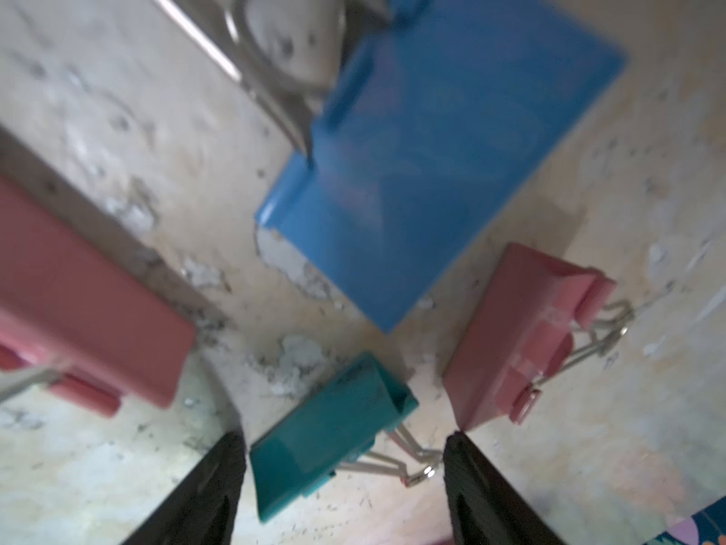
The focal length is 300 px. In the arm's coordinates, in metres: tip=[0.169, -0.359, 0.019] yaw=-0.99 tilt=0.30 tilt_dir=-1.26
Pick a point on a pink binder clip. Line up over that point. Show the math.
Pink binder clip: at (521, 330)
Going straight down, the gripper lands at: (342, 420)
Offset right in the image ≈ 0.044 m
Offset up in the image ≈ 0.039 m
Image right, in the arm's axes = (cos(yaw), sin(yaw)) = (cos(-0.99), sin(-0.99)) = (0.549, -0.836)
Image up, in the arm's axes = (-sin(yaw), cos(yaw)) = (0.836, 0.549)
Move = offset right * image right + offset up * image up = 0.044 * (0.549, -0.836) + 0.039 * (0.836, 0.549) = (0.057, -0.015) m
Goal = tip + move = (0.169, -0.359) + (0.057, -0.015) = (0.226, -0.374) m
Length of the move = sqrt(0.057^2 + (-0.015)^2) = 0.059 m
Lined up before the move (within 0.02 m)? 0.059 >= 0.02, so no
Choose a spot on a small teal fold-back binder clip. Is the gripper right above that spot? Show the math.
Small teal fold-back binder clip: at (327, 425)
Going straight down, the gripper lands at: (342, 420)
Offset right in the image ≈ -0.007 m
Offset up in the image ≈ 0.014 m
Image right, in the arm's axes = (cos(yaw), sin(yaw)) = (cos(-0.99), sin(-0.99)) = (0.549, -0.836)
Image up, in the arm's axes = (-sin(yaw), cos(yaw)) = (0.836, 0.549)
Move = offset right * image right + offset up * image up = -0.007 * (0.549, -0.836) + 0.014 * (0.836, 0.549) = (0.008, 0.014) m
Goal = tip + move = (0.169, -0.359) + (0.008, 0.014) = (0.177, -0.345) m
Length of the move = sqrt(0.008^2 + 0.014^2) = 0.016 m
Lined up (within 0.02 m)? 0.016 < 0.02, so yes
